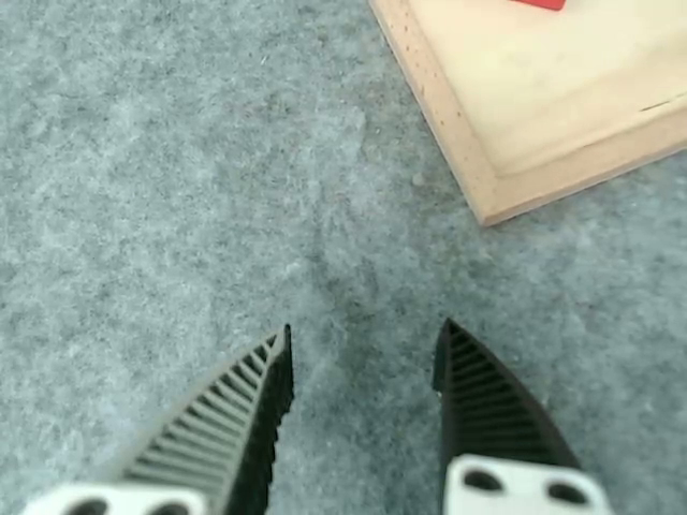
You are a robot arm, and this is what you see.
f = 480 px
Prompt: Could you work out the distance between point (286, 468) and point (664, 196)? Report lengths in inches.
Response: 5.6 in.

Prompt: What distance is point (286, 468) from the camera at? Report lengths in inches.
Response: 5.8 in.

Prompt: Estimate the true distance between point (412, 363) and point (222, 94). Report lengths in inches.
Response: 4.6 in.

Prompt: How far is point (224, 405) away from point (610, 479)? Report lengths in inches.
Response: 4.3 in.

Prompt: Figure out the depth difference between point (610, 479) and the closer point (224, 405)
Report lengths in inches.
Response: 1.5 in.

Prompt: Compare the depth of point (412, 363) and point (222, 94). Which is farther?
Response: Point (222, 94).

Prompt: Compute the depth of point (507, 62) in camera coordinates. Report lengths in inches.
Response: 6.4 in.

